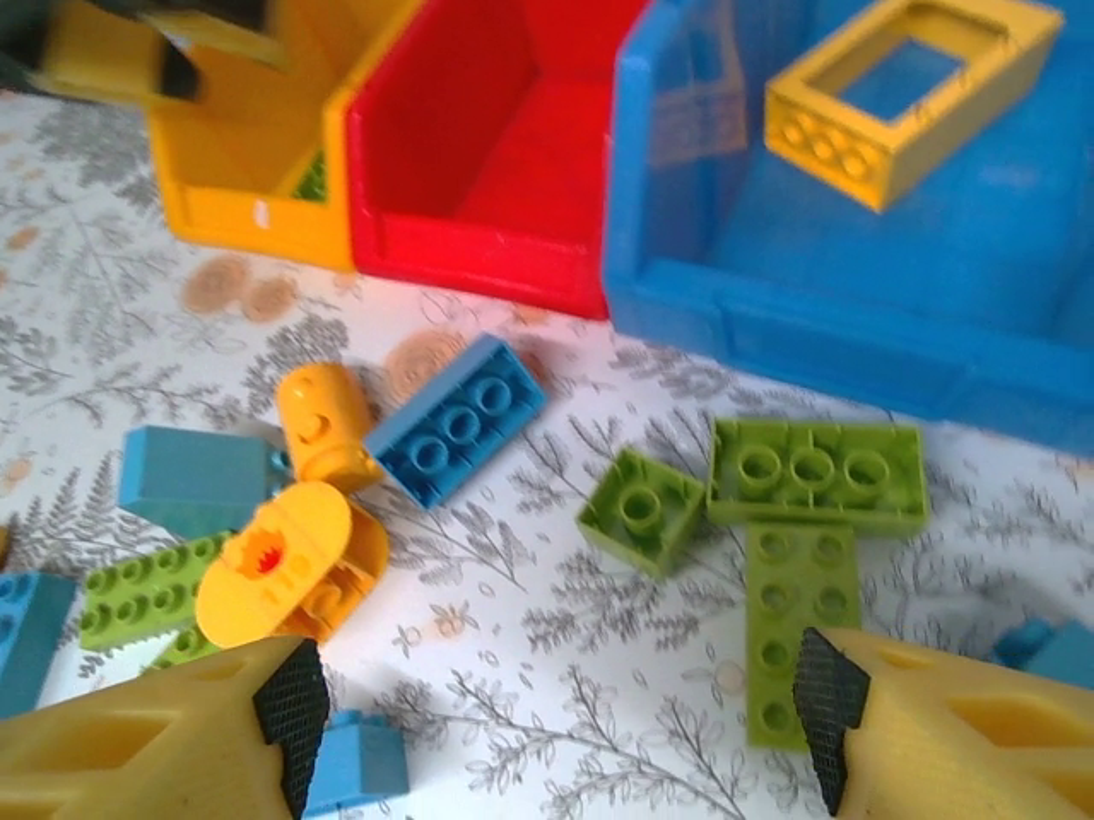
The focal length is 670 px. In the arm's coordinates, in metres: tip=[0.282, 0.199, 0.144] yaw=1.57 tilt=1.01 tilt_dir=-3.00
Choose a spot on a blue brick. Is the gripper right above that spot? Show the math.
Blue brick: at (484, 397)
Where the gripper would land: (659, 745)
Error right in the picture ≈ -0.052 m
Error up in the picture ≈ 0.120 m
Picture right, in the arm's axes = (cos(yaw), sin(yaw)) = (cos(1.57), sin(1.57)) = (0.001, 1.000)
Picture up, in the arm's axes = (-sin(yaw), cos(yaw)) = (-1.000, 0.001)
Move = error right × picture right + error up × picture up = -0.052 × (0.001, 1.000) + 0.120 × (-1.000, 0.001) = (-0.120, -0.052) m
New position = tip + move = (0.282, 0.199) + (-0.120, -0.052) = (0.162, 0.147) m
Length of the move = √((-0.120)² + (-0.052)²) = 0.131 m
Lined up (within 0.02 m)? 0.131 ≥ 0.02, so no
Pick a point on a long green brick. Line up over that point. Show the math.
Long green brick: at (142, 597)
Where the gripper would land: (659, 745)
Error right in the picture ≈ -0.193 m
Error up in the picture ≈ 0.058 m
Picture right, in the arm's axes = (cos(yaw), sin(yaw)) = (cos(1.57), sin(1.57)) = (0.001, 1.000)
Picture up, in the arm's axes = (-sin(yaw), cos(yaw)) = (-1.000, 0.001)
Move = error right × picture right + error up × picture up = -0.193 × (0.001, 1.000) + 0.058 × (-1.000, 0.001) = (-0.058, -0.193) m
New position = tip + move = (0.282, 0.199) + (-0.058, -0.193) = (0.224, 0.006) m
Length of the move = √((-0.058)² + (-0.193)²) = 0.202 m
Lined up to begin with (within 0.02 m)? 0.202 ≥ 0.02, so no
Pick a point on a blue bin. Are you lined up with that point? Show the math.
Blue bin: at (935, 332)
Where the gripper would land: (659, 745)
Error right in the picture ≈ 0.093 m
Error up in the picture ≈ 0.095 m
Picture right, in the arm's axes = (cos(yaw), sin(yaw)) = (cos(1.57), sin(1.57)) = (0.001, 1.000)
Picture up, in the arm's axes = (-sin(yaw), cos(yaw)) = (-1.000, 0.001)
Move = error right × picture right + error up × picture up = 0.093 × (0.001, 1.000) + 0.095 × (-1.000, 0.001) = (-0.095, 0.093) m
New position = tip + move = (0.282, 0.199) + (-0.095, 0.093) = (0.187, 0.292) m
Length of the move = √((-0.095)² + 0.093²) = 0.133 m
Lined up (within 0.02 m)? 0.133 ≥ 0.02, so no
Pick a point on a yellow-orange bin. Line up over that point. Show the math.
Yellow-orange bin: at (233, 154)
Where the gripper would land: (659, 745)
Error right in the picture ≈ -0.190 m
Error up in the picture ≈ 0.283 m
Picture right, in the arm's axes = (cos(yaw), sin(yaw)) = (cos(1.57), sin(1.57)) = (0.001, 1.000)
Picture up, in the arm's axes = (-sin(yaw), cos(yaw)) = (-1.000, 0.001)
Move = error right × picture right + error up × picture up = -0.190 × (0.001, 1.000) + 0.283 × (-1.000, 0.001) = (-0.283, -0.190) m
New position = tip + move = (0.282, 0.199) + (-0.283, -0.190) = (-0.001, 0.009) m
Length of the move = √((-0.283)² + (-0.190)²) = 0.341 m
Lined up to begin with (within 0.02 m)? 0.341 ≥ 0.02, so no
